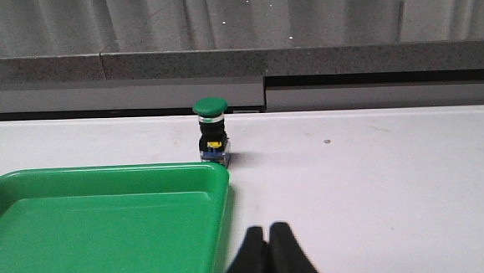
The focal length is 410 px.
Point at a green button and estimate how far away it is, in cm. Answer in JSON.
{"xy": [211, 106], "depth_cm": 45.0}
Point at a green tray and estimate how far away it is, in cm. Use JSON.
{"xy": [109, 249], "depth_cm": 37.2}
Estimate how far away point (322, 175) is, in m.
0.457
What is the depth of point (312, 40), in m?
0.583
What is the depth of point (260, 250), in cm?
9.6
